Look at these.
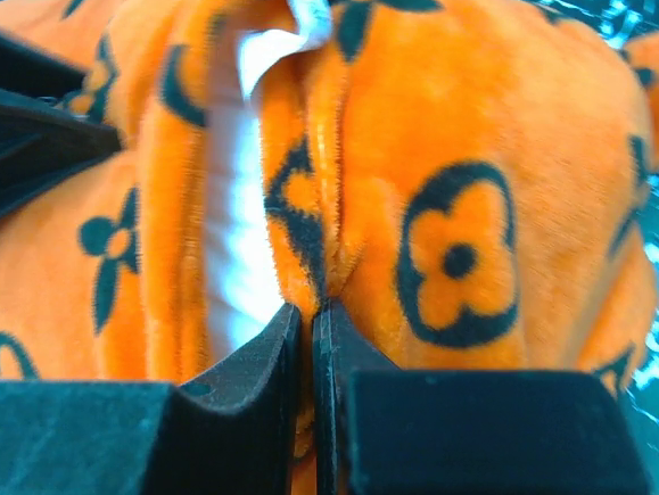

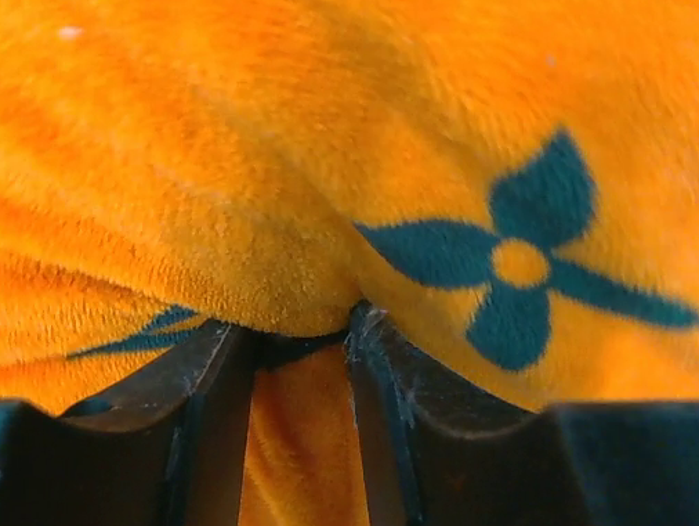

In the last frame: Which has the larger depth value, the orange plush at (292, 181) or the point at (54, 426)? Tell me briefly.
The orange plush at (292, 181) is farther.

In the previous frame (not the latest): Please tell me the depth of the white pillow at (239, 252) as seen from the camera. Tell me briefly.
I'd estimate 162 mm.

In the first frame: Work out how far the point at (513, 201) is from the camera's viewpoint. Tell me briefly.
It's roughly 153 mm from the lens.

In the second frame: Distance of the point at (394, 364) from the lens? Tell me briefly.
Approximately 95 mm.

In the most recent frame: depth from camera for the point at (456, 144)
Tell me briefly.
124 mm, roughly.

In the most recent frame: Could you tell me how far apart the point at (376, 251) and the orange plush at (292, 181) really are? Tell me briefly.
Best guess: 26 mm.

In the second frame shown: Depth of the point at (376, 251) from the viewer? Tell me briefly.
129 mm from the camera.

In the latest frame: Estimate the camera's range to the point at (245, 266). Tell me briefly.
Looks like 119 mm.

